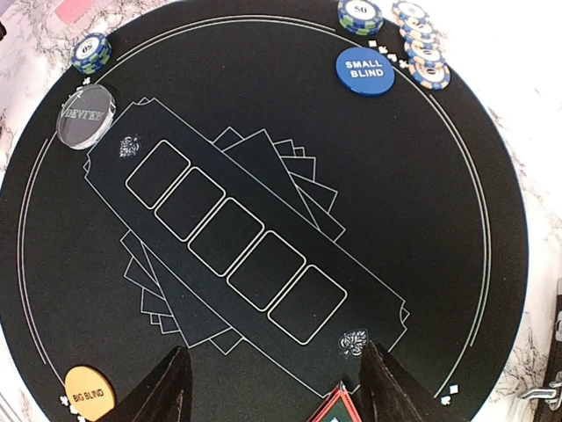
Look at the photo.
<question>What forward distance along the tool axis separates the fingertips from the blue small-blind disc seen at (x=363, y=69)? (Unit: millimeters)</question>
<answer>185</answer>
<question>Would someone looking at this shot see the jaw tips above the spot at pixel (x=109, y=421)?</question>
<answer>yes</answer>
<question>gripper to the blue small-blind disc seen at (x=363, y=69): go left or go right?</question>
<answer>right</answer>
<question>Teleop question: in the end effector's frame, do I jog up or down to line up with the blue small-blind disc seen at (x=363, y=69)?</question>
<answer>up</answer>
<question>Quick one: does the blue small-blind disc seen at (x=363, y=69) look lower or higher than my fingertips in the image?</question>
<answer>higher</answer>
